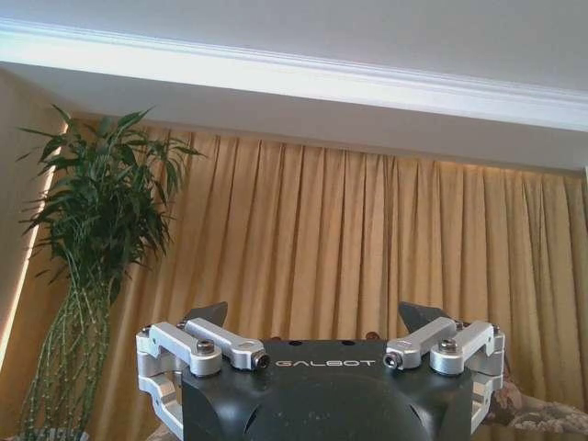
Query: how far apart the surface at [99, 160] and the surface at [363, 34]
Roughly is fine.
Result: 1.6 m.
Query: how far apart the surface at [497, 276] and the surface at [297, 93]
Roughly is fine.
Result: 2.0 m.
Query: how far apart the surface at [158, 23] and the surface at [493, 196]
Roughly is fine.
Result: 2.7 m.
Query: Do you think the surface at [99, 160] or the surface at [497, 276] is closer to the camera?
Result: The surface at [99, 160].
Query: Looking at this photo, would you say the surface at [493, 196] is nearer to the camera than the surface at [158, 23]? (Y/N)
Result: N.
Query: In this picture, how far from the camera is the surface at [363, 34]? Roughly is fine.
Result: 1.9 m.
